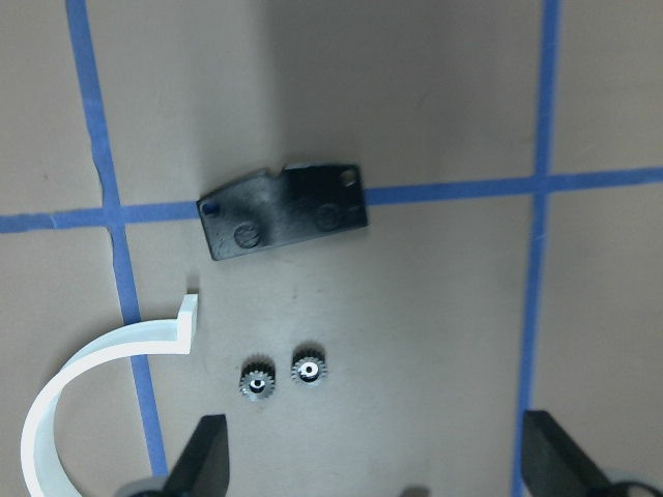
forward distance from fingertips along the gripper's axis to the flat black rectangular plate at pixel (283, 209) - 0.11 m
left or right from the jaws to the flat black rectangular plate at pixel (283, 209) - left
